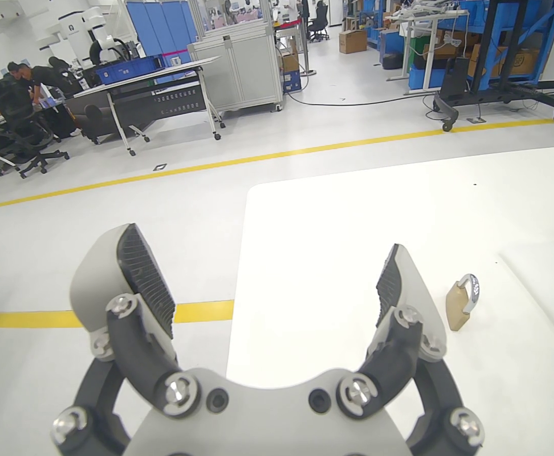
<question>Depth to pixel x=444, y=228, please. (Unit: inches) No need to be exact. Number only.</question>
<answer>14</answer>
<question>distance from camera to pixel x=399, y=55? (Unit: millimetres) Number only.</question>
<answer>3470</answer>
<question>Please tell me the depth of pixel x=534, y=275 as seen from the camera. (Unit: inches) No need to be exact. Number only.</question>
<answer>11</answer>
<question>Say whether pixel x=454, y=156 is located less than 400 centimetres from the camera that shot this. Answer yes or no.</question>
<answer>Yes</answer>
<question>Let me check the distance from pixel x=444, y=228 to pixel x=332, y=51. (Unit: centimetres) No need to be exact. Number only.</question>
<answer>609</answer>
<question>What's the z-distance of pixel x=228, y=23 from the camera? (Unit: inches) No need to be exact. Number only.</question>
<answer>103</answer>
